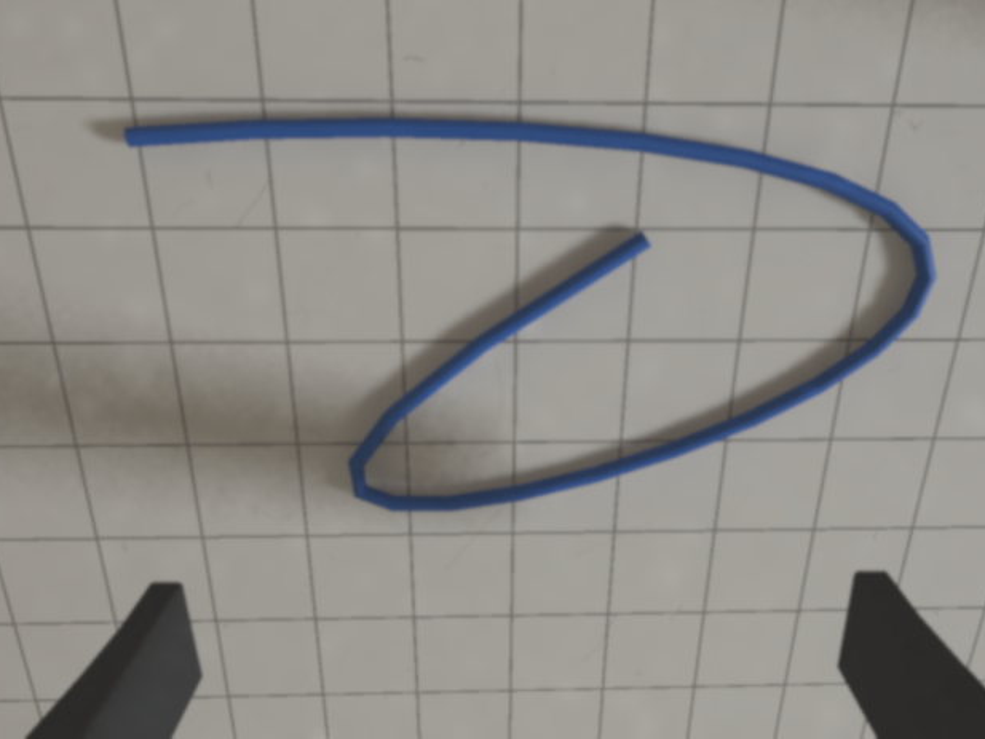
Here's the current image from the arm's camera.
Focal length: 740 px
Prompt: Say how the jaws should travel, in their own frame, to arrive at point <10, 18>. Report lengths in centimetres.
Response: left: 7.9 centimetres; up: 9.4 centimetres; forward: 2.6 centimetres

Prompt: What distance is point <241, 313> from the robot's fingertips? Report lengths in centimetres.
Response: 7.3 centimetres

Prompt: What planar move lines the claw up with point <61, 107>, no forward motion? Report lengths in centimetres.
Response: left: 7.4 centimetres; up: 8.1 centimetres

